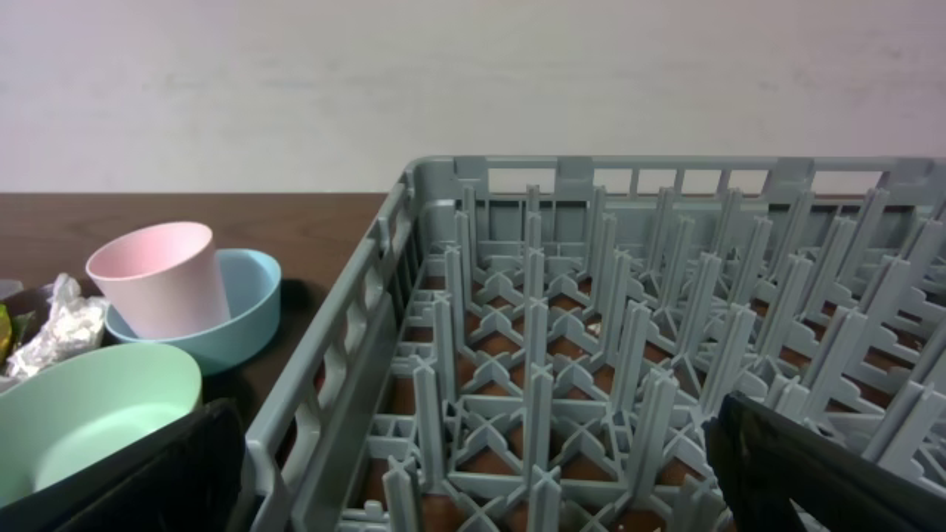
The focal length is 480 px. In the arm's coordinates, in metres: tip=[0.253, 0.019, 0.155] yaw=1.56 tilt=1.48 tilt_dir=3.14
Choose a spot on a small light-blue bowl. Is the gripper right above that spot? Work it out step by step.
Small light-blue bowl: at (228, 345)
Spot straight below the gripper: below the image
Gap right in the image ≈ -0.178 m
Gap up in the image ≈ 0.197 m
Image right, in the arm's axes = (cos(yaw), sin(yaw)) = (cos(1.56), sin(1.56)) = (0.011, 1.000)
Image up, in the arm's axes = (-sin(yaw), cos(yaw)) = (-1.000, 0.011)
Move = gap right × image right + gap up × image up = -0.178 × (0.011, 1.000) + 0.197 × (-1.000, 0.011) = (-0.199, -0.176) m
Goal = tip + move = (0.253, 0.019) + (-0.199, -0.176) = (0.054, -0.157) m
Length of the move = √((-0.199)² + (-0.176)²) = 0.266 m
Lined up (within 0.02 m)? 0.266 ≥ 0.02, so no
